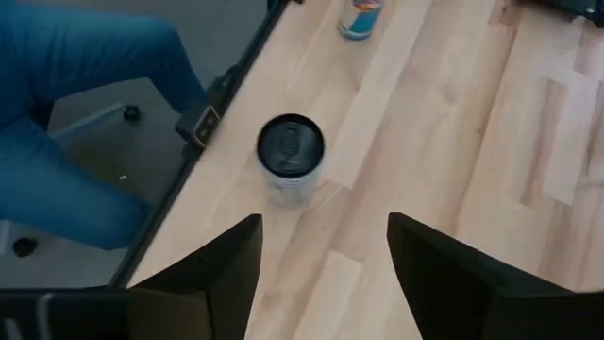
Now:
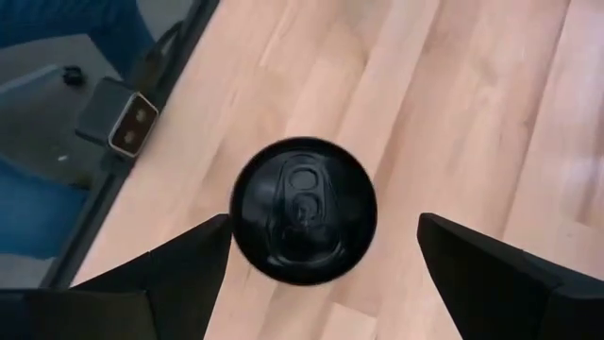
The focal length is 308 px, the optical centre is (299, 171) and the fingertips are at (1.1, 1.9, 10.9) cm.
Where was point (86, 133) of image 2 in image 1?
[180, 129]
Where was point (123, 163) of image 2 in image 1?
[195, 152]
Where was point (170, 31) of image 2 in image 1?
[228, 71]
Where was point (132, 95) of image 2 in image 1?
[207, 107]
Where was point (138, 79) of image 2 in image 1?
[210, 99]
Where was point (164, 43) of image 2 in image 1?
[225, 78]
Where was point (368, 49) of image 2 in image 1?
[359, 80]
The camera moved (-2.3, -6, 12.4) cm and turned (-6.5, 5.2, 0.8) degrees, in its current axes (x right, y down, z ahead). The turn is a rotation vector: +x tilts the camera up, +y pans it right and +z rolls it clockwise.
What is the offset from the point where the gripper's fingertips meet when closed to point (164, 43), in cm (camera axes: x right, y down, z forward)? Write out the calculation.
Same point in image 1: (225, 78)
Lens distortion: small
Without the rotation = (225, 78) rotated by (6.5, -5.2, -0.8) degrees = (189, 36)
Shift in x = 189 - 164 = 25 px
Pixels from centre = 189 - 299 = -110 px
Depth = (focal length * move right - pixels from centre * move ahead) / shift = (308 * (-2.3) - (-110) * 12.4) / 25 = (-708.4 - (-1364)) / 25 = 655.6 / 25 = 26.2 cm
Right of the camera = (x - centre x) * depth / focal length = (164 - 299) * 26.2 / 308 = -11.5 cm
Down from the camera = (y - centre y) * depth / focal length = (43 - 171) * 26.2 / 308 = -10.9 cm
Offset = (right, down, depth) - fingertips = (-11.5, -10.9, 26.2) - (1.1, 1.9, 10.9) = (-12.6, -12.8, 15.3) cm
Would the fingertips close on that exact spot? no
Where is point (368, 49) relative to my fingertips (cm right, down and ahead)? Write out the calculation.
Same point in image 1: (359, 80)
Lens distortion: small
Without the rotation = (359, 80) rotated by (6.5, -5.2, -0.8) degrees = (331, 41)
Shift in x = 331 - 368 = -37 px
Pixels from centre = 331 - 299 = 32 px
Depth = (focal length * move right - pixels from centre * move ahead) / shift = (308 * (-2.3) - 32 * 12.4) / (-37) = (-708.4 - 396.8) / (-37) = -1105.2 / (-37) = 29.9 cm
Right of the camera = (x - centre x) * depth / focal length = (368 - 299) * 29.9 / 308 = 6.7 cm
Down from the camera = (y - centre y) * depth / focal length = (49 - 171) * 29.9 / 308 = -11.8 cm
Offset = (right, down, depth) - fingertips = (6.7, -11.8, 29.9) - (1.1, 1.9, 10.9) = (5.6, -13.7, 19.0) cm
Would the fingertips close on that exact spot? no
